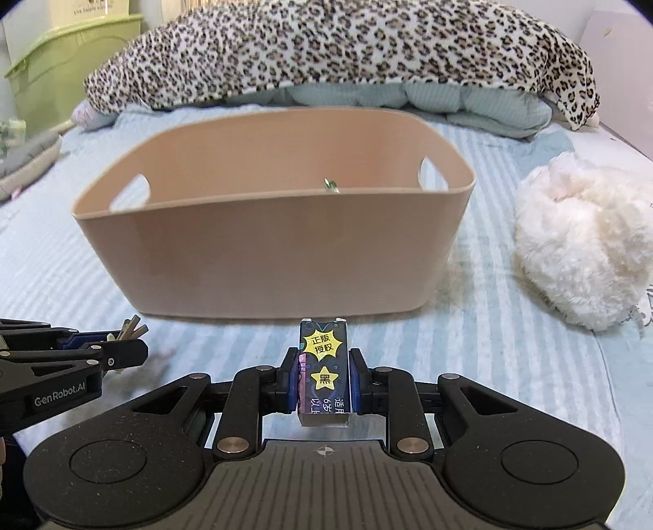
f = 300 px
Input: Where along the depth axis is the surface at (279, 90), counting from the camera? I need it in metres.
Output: About 0.667 metres from the camera.
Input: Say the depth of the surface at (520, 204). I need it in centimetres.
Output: Roughly 26.8 centimetres from the viewpoint.
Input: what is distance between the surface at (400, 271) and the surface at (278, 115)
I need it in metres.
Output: Just about 0.228 metres.
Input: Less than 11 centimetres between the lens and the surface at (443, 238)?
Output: No
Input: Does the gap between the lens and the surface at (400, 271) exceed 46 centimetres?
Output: No
